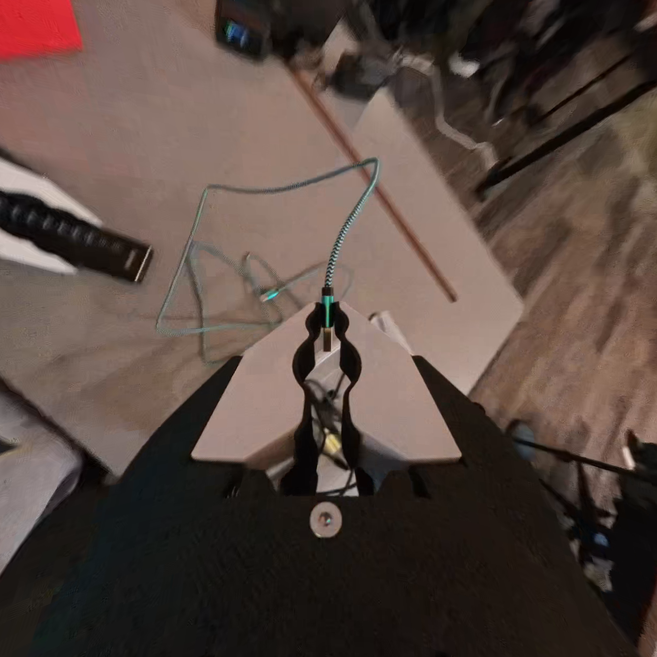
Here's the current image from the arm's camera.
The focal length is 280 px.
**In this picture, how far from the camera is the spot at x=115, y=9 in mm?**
Around 379 mm

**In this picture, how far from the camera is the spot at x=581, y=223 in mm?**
Around 2149 mm

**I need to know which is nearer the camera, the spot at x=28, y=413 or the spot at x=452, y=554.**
The spot at x=452, y=554

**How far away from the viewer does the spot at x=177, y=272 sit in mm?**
Around 375 mm

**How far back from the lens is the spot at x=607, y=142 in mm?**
Around 2462 mm

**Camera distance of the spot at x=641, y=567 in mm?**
Around 1108 mm

